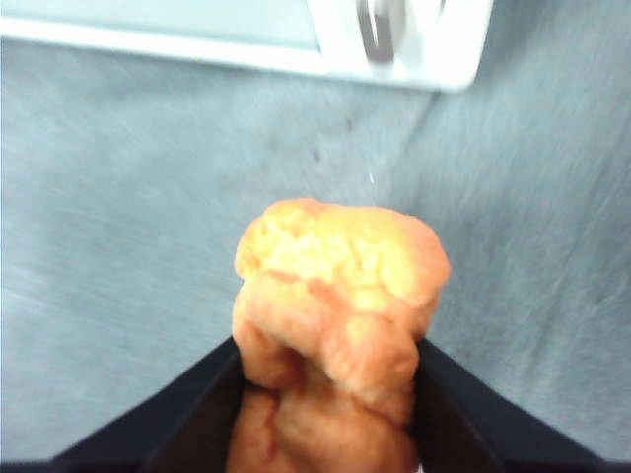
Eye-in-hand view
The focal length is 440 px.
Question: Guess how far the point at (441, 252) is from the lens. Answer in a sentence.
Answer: The z-distance from the camera to the point at (441, 252) is 9.9 centimetres.

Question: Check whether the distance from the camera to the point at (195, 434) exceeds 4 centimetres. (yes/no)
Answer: yes

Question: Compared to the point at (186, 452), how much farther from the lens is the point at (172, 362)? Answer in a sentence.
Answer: Relative to the camera, the point at (172, 362) is deeper than the point at (186, 452) by 13.6 centimetres.

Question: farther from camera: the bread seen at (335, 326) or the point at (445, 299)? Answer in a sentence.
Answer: Depth comparison of the bread seen at (335, 326) and the point at (445, 299): the farther is the point at (445, 299).

